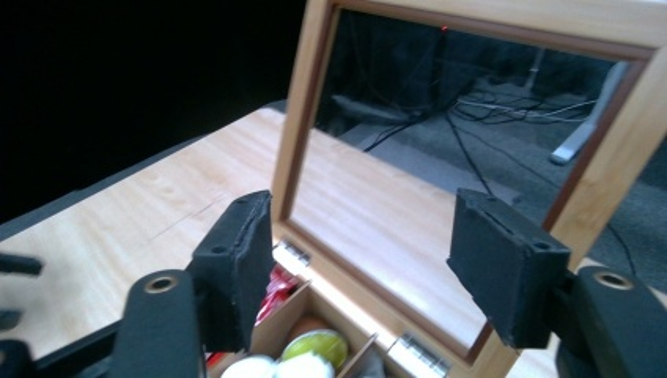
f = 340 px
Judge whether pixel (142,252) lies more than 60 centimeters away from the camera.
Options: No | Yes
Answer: No
